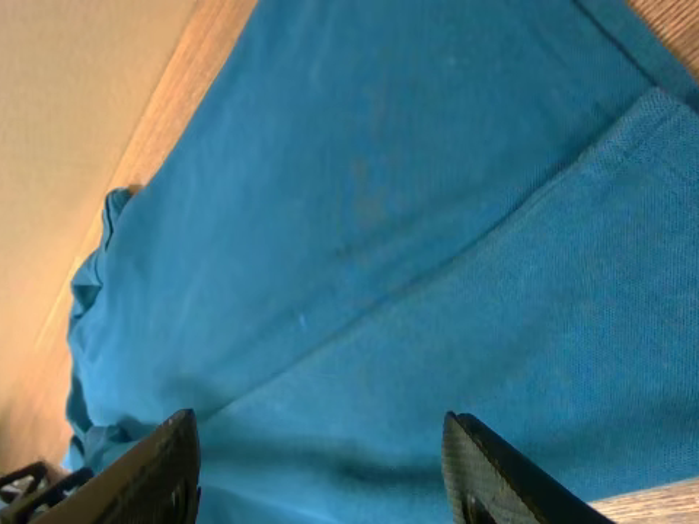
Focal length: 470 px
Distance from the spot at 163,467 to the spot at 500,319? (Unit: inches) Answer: 7.3 inches
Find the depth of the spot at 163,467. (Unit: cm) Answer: 7.2 centimeters
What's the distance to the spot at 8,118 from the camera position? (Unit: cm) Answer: 43.4 centimeters
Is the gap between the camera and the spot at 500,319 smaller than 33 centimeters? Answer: yes
